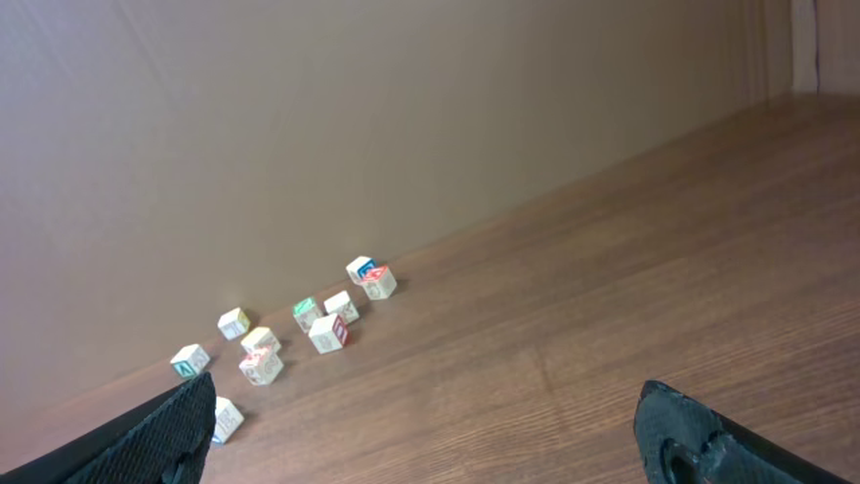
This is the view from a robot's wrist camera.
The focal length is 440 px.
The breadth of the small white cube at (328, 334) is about 4.3 centimeters.
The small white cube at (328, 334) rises 3.1 centimeters from the floor.
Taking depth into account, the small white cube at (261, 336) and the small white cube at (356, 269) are 14.7 centimeters apart.
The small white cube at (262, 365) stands 3.0 centimeters high.
